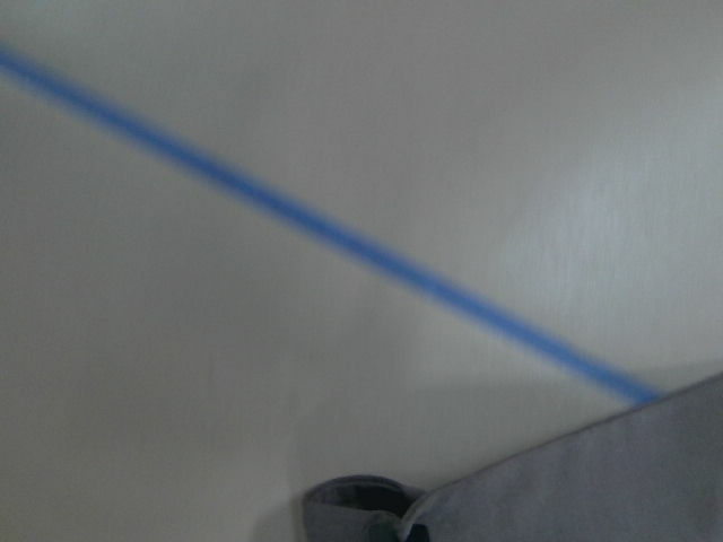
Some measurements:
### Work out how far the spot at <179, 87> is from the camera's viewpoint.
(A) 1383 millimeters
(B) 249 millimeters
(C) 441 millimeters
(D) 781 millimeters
B

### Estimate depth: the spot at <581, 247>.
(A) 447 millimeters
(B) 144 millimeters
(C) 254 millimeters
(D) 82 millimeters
C

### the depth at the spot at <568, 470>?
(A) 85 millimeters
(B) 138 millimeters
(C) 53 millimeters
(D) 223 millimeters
D

